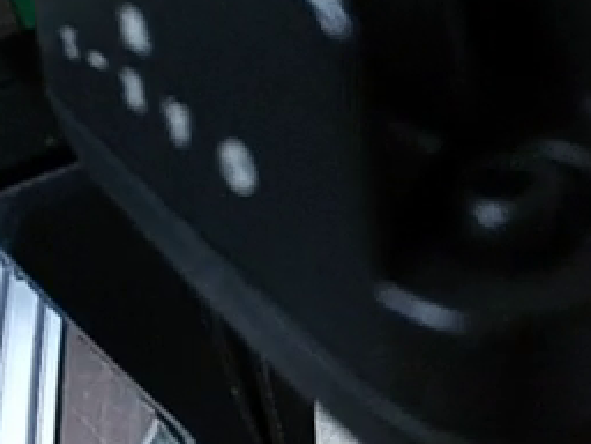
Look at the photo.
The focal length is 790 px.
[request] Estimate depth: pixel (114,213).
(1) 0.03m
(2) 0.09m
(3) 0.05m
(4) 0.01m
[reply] (2)
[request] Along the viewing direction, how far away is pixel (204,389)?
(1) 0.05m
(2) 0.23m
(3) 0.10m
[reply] (3)
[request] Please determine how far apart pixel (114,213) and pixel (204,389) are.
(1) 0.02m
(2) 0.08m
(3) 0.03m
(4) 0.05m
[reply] (3)
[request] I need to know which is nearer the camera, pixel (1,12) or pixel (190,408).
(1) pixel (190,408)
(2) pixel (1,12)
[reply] (2)
